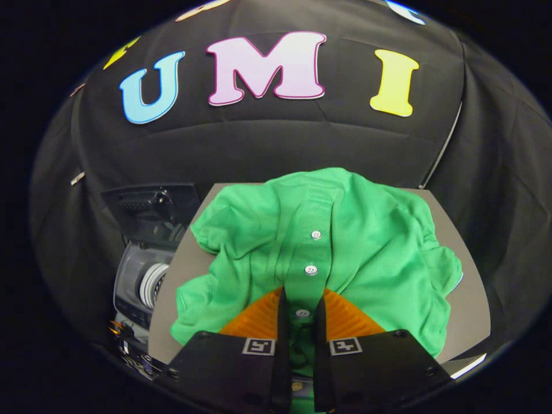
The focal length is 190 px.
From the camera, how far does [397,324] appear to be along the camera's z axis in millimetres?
87

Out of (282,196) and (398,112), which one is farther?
(398,112)

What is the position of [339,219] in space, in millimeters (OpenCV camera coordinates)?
(62, 14, 178)

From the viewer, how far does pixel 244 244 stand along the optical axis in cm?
17.0

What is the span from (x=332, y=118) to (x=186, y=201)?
49.0 cm

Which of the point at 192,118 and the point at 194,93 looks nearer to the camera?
the point at 194,93

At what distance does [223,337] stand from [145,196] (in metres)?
0.40

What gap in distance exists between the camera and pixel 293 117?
1.723ft

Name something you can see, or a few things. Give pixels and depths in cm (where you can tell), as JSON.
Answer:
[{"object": "green shirt", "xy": [334, 241], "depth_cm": 15.7}, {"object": "grey bench", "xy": [466, 299]}, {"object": "washing machine", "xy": [147, 270]}]

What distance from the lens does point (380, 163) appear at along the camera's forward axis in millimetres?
607

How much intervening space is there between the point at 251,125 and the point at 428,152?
66.6 cm

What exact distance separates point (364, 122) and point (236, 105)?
1.342 ft

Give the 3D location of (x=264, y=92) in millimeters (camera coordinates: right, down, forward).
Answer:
(-51, -397, 470)

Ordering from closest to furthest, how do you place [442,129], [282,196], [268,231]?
[268,231]
[282,196]
[442,129]

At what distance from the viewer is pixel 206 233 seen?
182 mm

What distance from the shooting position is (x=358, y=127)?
51.7 centimetres

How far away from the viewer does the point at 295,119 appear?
0.53m

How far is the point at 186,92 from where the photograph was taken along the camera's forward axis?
458mm
